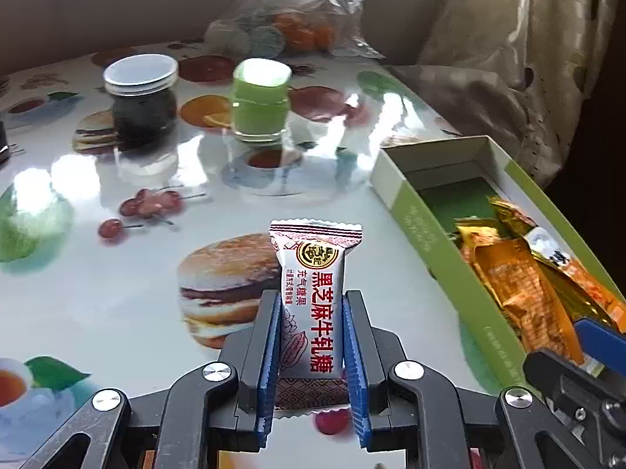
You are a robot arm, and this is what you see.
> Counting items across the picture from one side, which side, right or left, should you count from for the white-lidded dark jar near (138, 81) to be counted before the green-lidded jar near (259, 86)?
Left
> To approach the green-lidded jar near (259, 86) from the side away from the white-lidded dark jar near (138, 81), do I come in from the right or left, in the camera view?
Right
